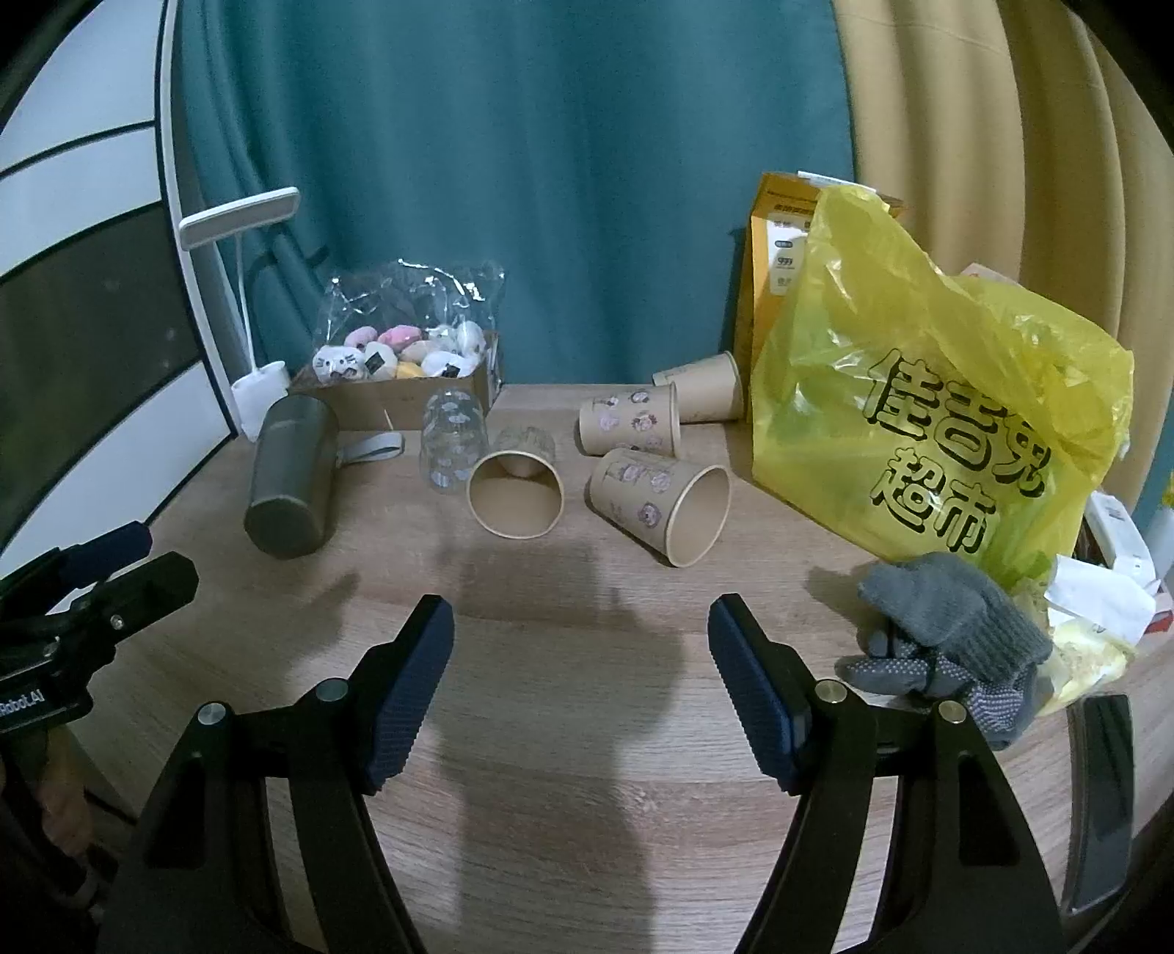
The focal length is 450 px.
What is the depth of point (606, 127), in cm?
36.6
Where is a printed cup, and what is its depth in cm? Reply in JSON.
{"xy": [674, 505], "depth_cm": 27.4}
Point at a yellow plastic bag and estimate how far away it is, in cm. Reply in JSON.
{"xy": [927, 412], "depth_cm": 26.2}
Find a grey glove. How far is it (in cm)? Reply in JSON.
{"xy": [947, 621], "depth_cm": 18.5}
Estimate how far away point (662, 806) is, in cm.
18.0
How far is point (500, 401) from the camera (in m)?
0.537
